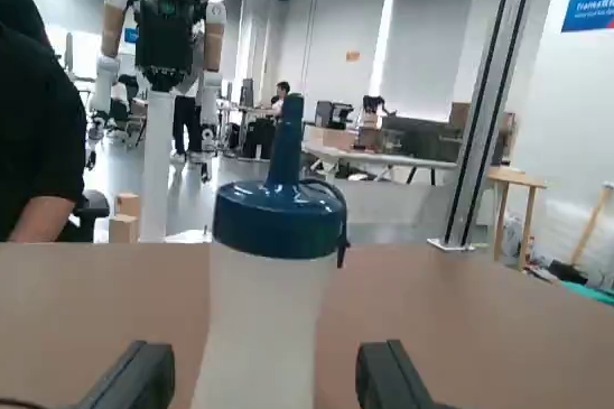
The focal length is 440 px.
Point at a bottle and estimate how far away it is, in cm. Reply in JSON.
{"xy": [278, 245], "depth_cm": 16.0}
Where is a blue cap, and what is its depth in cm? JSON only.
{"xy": [281, 217], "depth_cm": 15.8}
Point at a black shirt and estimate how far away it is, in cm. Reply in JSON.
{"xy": [9, 117], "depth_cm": 80.4}
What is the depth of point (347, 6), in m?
6.032
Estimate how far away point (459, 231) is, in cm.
73.3
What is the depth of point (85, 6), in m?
6.440
